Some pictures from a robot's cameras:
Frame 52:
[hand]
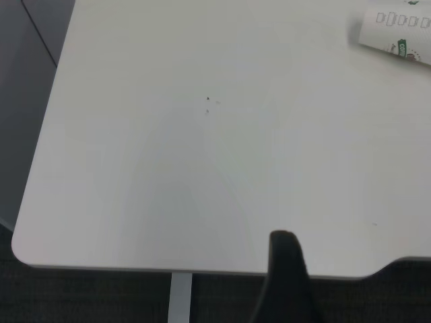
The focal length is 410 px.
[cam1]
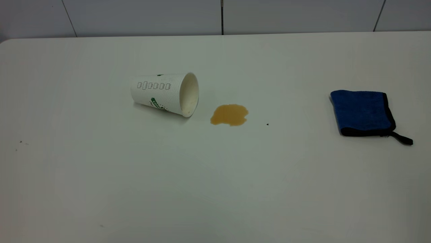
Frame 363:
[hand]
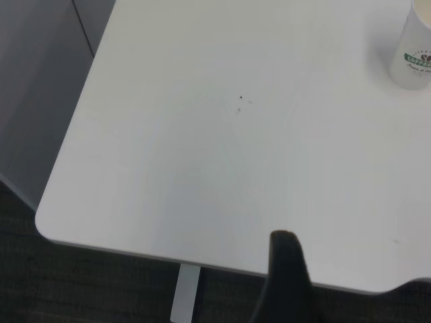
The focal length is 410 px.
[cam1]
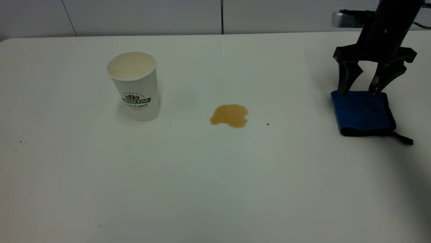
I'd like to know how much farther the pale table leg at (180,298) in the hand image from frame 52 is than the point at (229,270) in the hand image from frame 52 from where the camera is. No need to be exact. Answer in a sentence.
The extra depth of the pale table leg at (180,298) in the hand image from frame 52 over the point at (229,270) in the hand image from frame 52 is 0.71 m.
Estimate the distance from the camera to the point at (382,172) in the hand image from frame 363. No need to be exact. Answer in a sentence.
The point at (382,172) in the hand image from frame 363 sits 0.52 m from the camera.
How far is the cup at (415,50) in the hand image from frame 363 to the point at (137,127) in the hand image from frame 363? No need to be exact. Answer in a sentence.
The actual distance between the cup at (415,50) in the hand image from frame 363 and the point at (137,127) in the hand image from frame 363 is close to 0.36 m.
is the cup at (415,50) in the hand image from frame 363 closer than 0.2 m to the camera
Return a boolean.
False
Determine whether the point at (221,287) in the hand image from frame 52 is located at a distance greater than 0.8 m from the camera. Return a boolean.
True
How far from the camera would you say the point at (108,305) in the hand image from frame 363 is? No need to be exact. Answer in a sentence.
The distance from the camera to the point at (108,305) in the hand image from frame 363 is 1.19 m.
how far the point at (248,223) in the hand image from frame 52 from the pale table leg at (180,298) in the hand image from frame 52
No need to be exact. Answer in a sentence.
A straight line from the point at (248,223) in the hand image from frame 52 to the pale table leg at (180,298) in the hand image from frame 52 would be 0.77 m long.
